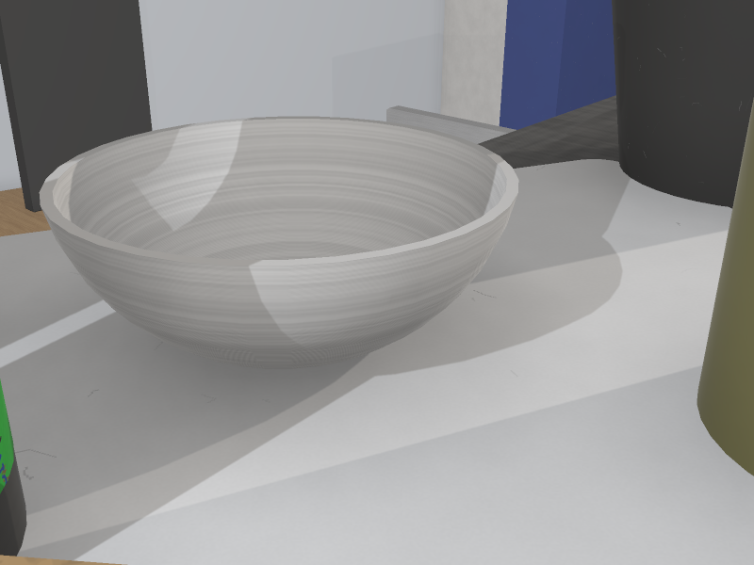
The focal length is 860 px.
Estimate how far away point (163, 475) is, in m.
0.178
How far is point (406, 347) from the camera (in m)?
0.228
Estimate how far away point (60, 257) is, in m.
0.280
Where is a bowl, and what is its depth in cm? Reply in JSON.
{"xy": [281, 216], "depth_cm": 27.4}
